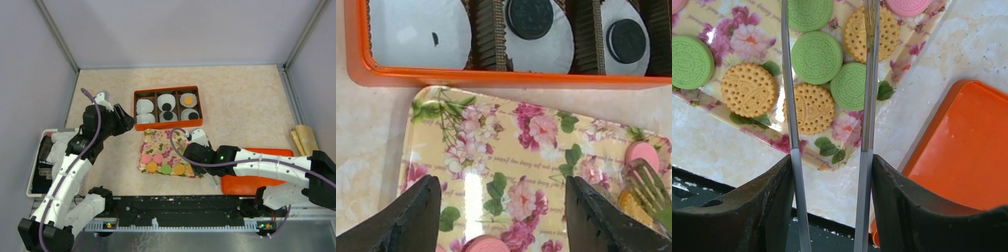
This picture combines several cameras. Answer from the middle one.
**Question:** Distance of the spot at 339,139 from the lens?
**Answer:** roughly 31.2 cm

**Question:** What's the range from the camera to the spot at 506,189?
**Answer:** roughly 37.3 cm

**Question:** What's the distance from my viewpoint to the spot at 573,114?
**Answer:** roughly 40.2 cm

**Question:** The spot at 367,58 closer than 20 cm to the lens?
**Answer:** no

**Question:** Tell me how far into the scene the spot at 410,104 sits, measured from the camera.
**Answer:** roughly 34.0 cm

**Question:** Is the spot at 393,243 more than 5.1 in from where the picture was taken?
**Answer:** no

